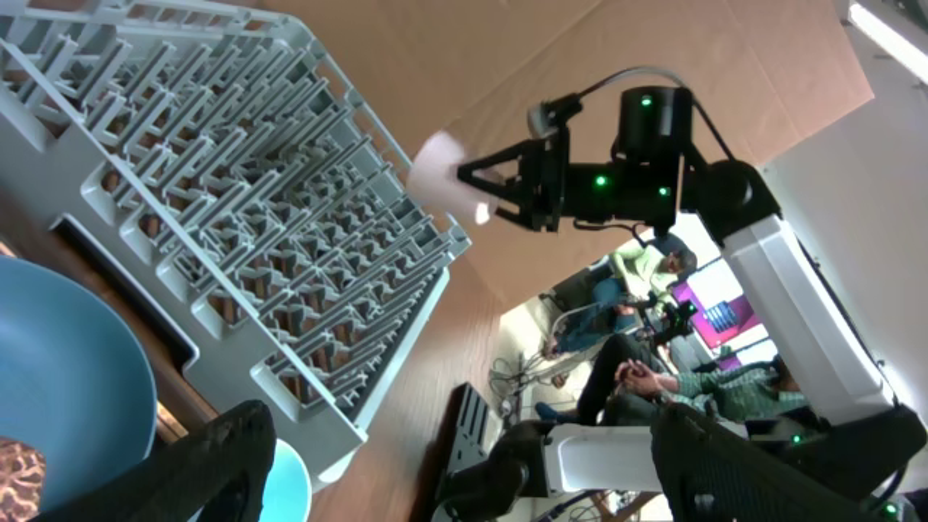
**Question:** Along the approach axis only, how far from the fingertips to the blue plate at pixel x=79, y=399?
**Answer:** 17.7 cm

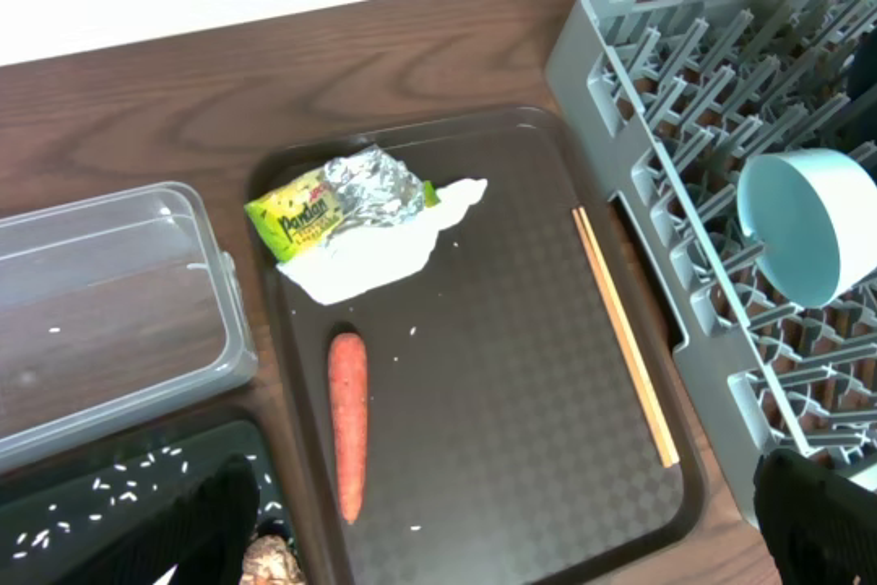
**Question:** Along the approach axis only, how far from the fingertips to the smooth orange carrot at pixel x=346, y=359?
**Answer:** 25.8 cm

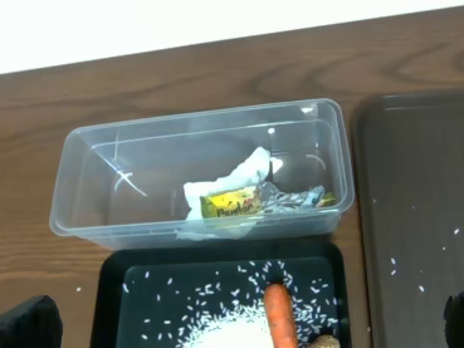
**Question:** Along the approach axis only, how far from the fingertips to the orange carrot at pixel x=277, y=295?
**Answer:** 25.6 cm

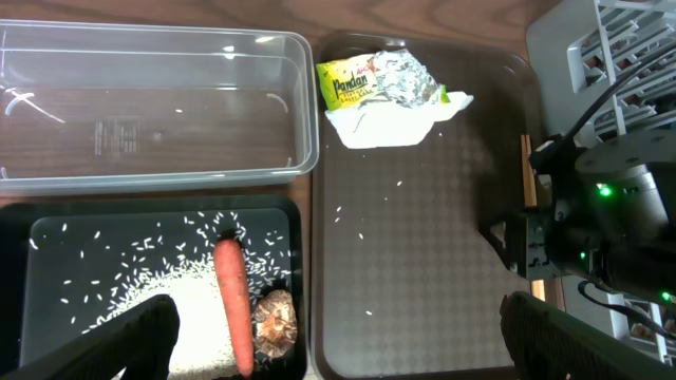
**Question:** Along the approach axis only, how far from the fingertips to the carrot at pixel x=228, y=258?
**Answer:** 19.7 cm

